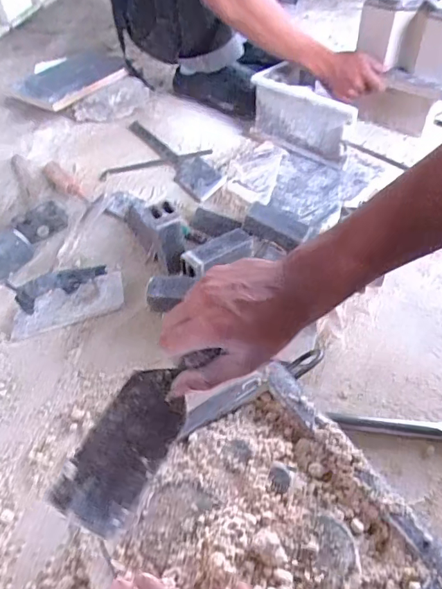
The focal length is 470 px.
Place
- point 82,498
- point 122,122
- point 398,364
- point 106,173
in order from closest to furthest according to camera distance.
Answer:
point 82,498, point 398,364, point 106,173, point 122,122

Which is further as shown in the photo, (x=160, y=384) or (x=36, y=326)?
(x=36, y=326)

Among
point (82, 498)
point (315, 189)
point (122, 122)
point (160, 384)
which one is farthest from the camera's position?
point (122, 122)

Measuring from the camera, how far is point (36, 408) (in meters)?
0.603

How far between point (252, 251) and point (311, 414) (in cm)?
34.6

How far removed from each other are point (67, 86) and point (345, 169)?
0.629 m

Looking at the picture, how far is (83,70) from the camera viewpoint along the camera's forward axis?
1.033 metres

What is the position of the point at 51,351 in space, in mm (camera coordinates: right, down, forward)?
(-242, 82, 665)

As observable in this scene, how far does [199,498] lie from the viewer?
1.298ft

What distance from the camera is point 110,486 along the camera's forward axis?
1.122ft

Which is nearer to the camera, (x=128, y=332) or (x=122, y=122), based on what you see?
(x=128, y=332)

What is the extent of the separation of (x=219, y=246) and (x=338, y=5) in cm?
112.2

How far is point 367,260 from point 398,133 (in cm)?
71.6

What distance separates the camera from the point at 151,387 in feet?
1.202

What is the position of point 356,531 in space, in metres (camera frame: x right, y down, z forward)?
(0.109, 0.190, 0.372)

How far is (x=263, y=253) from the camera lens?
41.4cm

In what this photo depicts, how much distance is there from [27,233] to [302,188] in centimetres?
48.6

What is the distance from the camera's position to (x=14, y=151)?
3.221 feet

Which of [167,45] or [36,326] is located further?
[167,45]

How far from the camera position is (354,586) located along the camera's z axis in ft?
1.131

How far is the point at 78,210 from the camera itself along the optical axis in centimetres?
84.6

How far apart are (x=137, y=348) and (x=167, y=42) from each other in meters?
0.667

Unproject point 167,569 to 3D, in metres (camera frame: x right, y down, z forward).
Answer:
(-0.042, 0.213, 0.361)
